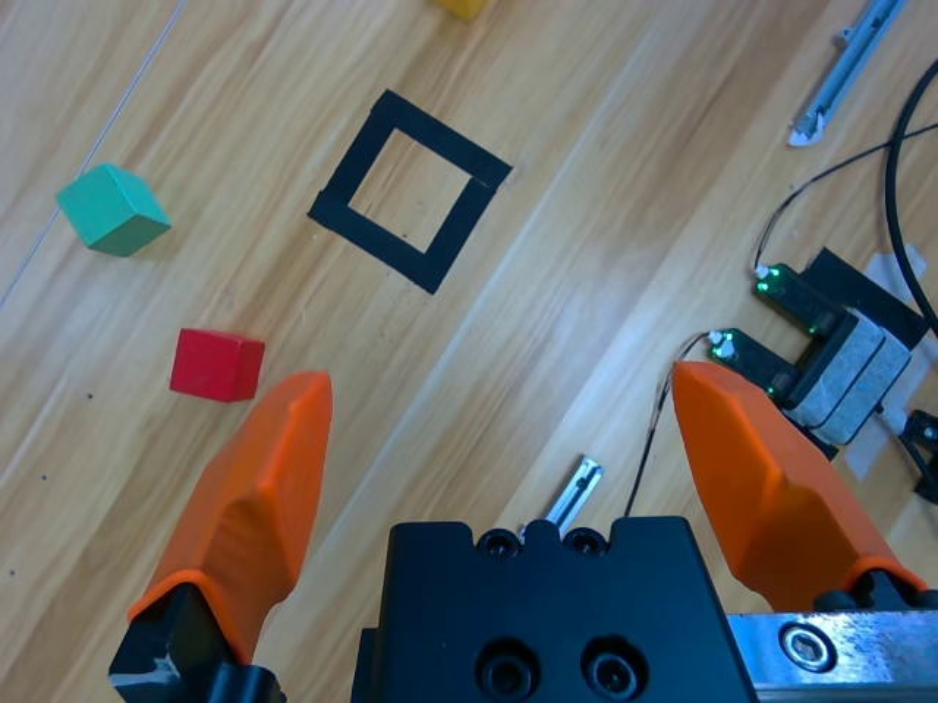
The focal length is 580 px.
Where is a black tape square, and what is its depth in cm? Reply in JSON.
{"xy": [392, 113], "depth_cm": 39.1}
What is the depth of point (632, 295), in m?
0.39
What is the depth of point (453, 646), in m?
0.07
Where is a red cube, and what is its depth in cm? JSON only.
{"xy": [216, 366], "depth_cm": 35.6}
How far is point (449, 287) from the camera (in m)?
0.39
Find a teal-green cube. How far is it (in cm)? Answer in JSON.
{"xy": [112, 208], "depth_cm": 35.7}
